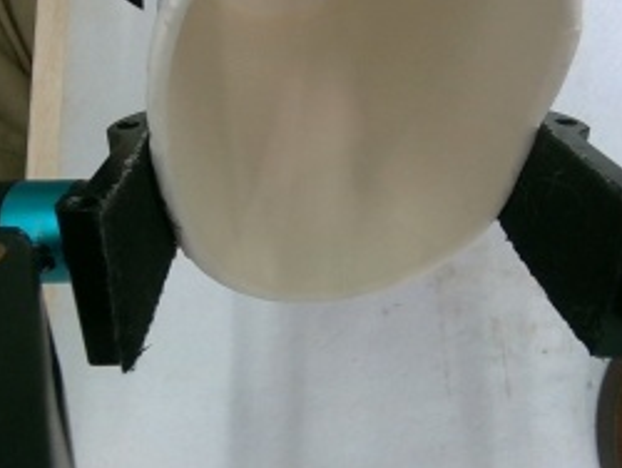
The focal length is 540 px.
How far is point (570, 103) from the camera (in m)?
0.228
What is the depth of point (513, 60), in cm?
9.2
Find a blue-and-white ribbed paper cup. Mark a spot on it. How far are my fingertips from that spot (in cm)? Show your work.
Where the fingertips would meet: pixel (341, 205), depth ≈ 11.2 cm
Blue-and-white ribbed paper cup: pixel (366, 36), depth ≈ 12.4 cm
Forward = object depth - fingertip depth = 12.4 - 11.2 = 1.2 cm
Right of the fingertips ≈ 0.7 cm
Down from the fingertips ≈ -3.8 cm
Total distance = sqrt(forward^2 + right^2 + down^2) = sqrt(1.2^2 + 0.7^2 + (-3.8)^2) = 4.0 cm
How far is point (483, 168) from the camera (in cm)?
10.2
